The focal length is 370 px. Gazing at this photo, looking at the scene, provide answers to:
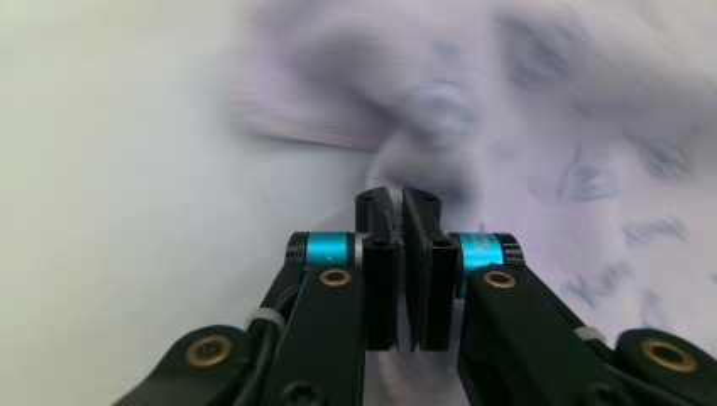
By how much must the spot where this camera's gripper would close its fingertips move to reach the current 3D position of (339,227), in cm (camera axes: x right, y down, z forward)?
(-1.6, 0.0, 0.6)

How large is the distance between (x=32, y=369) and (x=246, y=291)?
56mm

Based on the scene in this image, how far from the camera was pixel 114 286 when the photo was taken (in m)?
0.106

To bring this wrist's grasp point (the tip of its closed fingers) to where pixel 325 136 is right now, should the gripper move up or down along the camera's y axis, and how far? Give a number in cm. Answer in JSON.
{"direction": "up", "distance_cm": 3.1}

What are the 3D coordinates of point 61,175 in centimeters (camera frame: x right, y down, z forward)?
(-9.9, -0.9, 12.1)

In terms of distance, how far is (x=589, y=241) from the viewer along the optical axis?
116 mm

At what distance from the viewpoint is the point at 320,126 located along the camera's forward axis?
0.128 meters

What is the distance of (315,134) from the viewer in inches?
5.01

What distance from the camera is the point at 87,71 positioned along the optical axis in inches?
5.60

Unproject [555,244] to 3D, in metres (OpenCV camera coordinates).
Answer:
(0.061, 0.013, 0.114)

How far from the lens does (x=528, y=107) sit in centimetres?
15.1

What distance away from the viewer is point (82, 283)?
0.106 m

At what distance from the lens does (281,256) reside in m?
0.116

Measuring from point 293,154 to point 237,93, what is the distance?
0.115ft

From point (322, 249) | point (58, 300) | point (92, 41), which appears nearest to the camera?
point (322, 249)

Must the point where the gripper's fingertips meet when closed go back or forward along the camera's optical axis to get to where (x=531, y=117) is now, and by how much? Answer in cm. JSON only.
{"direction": "forward", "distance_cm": 3.5}

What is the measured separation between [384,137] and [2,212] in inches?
4.85

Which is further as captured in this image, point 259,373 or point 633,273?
point 633,273

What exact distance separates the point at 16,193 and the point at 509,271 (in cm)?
14.7

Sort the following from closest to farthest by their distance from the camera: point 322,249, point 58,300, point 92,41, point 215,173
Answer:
1. point 322,249
2. point 58,300
3. point 215,173
4. point 92,41

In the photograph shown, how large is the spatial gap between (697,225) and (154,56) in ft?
0.723

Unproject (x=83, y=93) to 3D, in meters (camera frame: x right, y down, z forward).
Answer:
(-0.104, -0.041, 0.137)

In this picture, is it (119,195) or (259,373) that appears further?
(119,195)

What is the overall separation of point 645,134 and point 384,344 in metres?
0.149

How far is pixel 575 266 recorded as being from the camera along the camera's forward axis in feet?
0.360

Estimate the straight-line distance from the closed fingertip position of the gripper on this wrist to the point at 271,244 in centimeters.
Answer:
3.8
